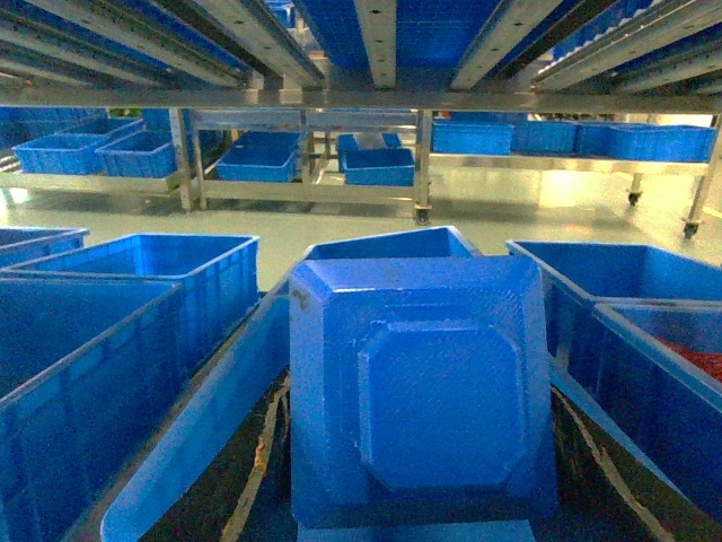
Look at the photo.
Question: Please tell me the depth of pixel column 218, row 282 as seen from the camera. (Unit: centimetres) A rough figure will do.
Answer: Roughly 85 centimetres.

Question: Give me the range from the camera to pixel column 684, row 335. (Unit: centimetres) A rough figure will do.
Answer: It's roughly 62 centimetres from the lens.

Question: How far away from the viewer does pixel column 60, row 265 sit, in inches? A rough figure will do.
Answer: About 33 inches.

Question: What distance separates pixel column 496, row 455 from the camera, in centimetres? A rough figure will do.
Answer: It's 7 centimetres away.

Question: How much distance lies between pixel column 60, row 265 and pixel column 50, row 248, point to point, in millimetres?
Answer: The distance is about 211 millimetres.

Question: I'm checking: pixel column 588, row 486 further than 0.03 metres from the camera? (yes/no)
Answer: yes

